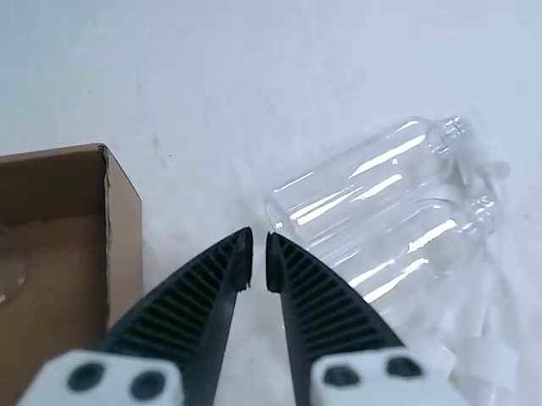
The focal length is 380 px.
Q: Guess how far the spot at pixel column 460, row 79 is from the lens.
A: 26.0 cm
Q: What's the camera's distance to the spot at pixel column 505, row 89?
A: 25.5 cm
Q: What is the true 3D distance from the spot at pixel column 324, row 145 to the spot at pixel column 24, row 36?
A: 24.9 cm
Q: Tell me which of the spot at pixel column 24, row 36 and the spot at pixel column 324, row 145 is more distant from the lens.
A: the spot at pixel column 24, row 36
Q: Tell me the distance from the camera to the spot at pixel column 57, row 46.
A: 28.6 cm
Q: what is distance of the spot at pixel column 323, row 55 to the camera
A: 27.4 cm
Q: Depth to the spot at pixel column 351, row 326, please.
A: 9.1 cm
